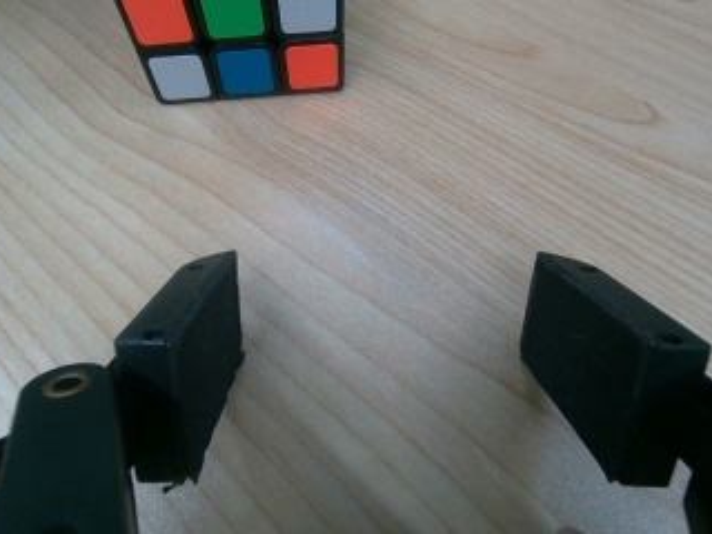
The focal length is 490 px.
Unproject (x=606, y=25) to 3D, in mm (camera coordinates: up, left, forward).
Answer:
(81, -84, 164)

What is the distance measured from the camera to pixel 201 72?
5.19 inches

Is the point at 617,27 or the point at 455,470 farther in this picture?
the point at 617,27

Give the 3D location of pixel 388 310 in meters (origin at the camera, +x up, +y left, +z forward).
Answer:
(-0.010, -0.007, 0.111)

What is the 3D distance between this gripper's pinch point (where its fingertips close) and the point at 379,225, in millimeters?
19

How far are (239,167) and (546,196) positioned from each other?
0.268ft

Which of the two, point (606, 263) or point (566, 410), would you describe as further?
point (606, 263)

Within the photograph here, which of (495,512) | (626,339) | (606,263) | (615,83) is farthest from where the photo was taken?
(615,83)

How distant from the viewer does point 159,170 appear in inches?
5.06

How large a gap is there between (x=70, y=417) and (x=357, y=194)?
9.0 centimetres

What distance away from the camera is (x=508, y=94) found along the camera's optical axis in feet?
0.480

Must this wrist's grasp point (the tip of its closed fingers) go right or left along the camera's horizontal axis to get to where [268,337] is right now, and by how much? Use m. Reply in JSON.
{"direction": "left", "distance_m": 0.023}

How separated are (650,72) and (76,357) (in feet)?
0.588

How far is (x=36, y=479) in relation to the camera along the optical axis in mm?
42

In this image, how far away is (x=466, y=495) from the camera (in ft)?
0.302

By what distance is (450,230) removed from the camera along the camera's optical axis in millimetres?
122

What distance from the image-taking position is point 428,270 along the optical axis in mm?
116

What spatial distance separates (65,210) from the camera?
4.78 inches

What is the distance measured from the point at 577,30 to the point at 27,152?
6.87 inches

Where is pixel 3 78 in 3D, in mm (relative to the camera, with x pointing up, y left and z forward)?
(59, 110, 145)

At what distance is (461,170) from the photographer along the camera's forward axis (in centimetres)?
13.1

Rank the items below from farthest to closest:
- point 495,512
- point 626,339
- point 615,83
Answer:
point 615,83 → point 495,512 → point 626,339

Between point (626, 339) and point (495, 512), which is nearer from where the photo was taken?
point (626, 339)

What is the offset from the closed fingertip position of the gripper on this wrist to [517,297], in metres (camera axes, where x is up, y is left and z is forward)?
(0.000, -0.033, 0.000)

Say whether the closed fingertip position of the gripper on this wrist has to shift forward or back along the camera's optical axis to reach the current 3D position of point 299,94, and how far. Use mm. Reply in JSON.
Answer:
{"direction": "forward", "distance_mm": 32}

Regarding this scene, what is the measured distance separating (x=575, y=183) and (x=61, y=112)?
0.147 m

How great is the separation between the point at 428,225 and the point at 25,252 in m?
0.100
